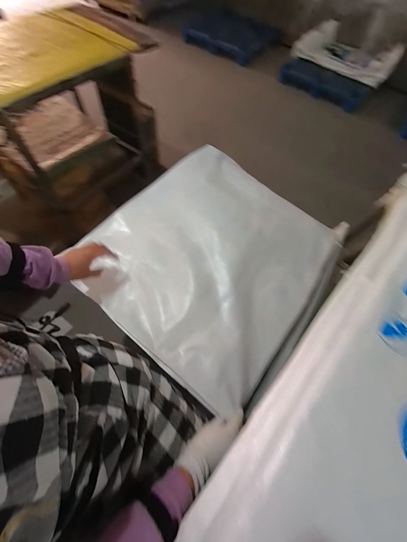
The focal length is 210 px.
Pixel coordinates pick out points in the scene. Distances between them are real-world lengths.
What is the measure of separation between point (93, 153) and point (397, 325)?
1.49m

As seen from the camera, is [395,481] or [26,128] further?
[26,128]

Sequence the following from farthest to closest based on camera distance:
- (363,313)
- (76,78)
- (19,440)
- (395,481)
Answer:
(76,78) > (363,313) > (395,481) > (19,440)

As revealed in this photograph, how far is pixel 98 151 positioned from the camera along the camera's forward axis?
3.975ft

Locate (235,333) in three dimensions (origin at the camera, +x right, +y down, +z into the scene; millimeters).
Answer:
(87, 172, 577)

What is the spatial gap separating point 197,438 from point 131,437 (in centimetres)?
14.3

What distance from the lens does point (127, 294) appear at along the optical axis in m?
0.60

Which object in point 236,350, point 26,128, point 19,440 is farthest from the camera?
point 26,128

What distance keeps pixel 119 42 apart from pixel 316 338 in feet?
4.50

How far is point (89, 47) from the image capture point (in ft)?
2.75

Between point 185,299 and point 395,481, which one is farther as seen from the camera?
point 185,299

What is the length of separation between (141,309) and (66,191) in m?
0.96

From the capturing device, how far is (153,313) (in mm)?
578

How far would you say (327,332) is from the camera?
401mm

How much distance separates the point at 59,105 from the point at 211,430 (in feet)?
5.91

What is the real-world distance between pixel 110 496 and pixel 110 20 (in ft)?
5.85

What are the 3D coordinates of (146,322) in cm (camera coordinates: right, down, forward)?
(-15.0, 13.8, 56.0)

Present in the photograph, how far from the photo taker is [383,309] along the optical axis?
15.66 inches

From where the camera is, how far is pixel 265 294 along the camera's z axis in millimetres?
634

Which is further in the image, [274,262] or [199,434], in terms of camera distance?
[274,262]

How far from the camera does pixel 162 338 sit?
0.54 meters

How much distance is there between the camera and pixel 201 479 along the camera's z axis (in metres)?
0.34

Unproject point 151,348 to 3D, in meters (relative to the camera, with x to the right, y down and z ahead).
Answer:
(-0.127, 0.191, 0.519)
